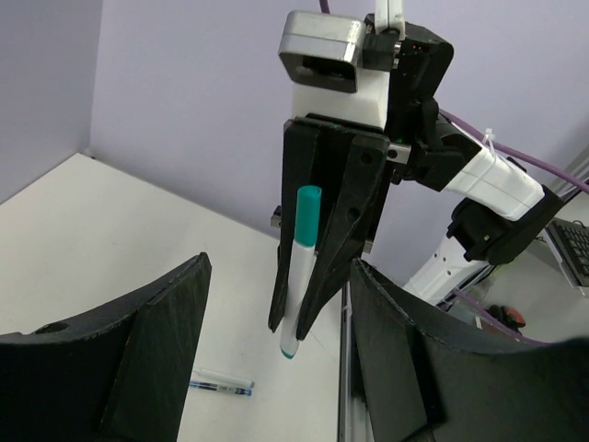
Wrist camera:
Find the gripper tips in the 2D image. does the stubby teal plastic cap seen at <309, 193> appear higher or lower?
Higher
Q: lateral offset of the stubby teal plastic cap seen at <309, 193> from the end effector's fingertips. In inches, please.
Right: 0.5 inches
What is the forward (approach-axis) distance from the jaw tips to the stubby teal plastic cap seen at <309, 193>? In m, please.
Approximately 0.043 meters
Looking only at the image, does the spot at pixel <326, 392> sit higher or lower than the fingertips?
Lower
